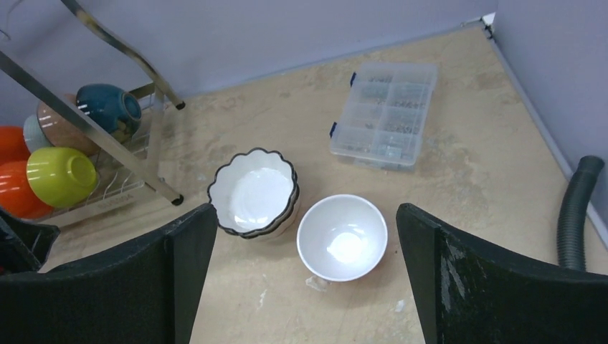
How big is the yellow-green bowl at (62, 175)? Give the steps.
Real span ≈ 10.4 cm
Opposite edges: (62, 147), (62, 207)
Span in pixels = 207 − 147 = 60 px
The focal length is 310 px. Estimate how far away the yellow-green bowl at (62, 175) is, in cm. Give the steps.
Distance from the camera = focal length × real span ÷ span in pixels = 310 × 10.4 ÷ 60 = 53.7 cm
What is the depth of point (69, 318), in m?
0.06
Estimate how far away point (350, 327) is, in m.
0.39
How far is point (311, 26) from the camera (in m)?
0.63
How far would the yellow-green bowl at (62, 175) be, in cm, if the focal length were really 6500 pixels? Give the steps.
Distance from the camera = focal length × real span ÷ span in pixels = 6500 × 10.4 ÷ 60 = 1126.7 cm
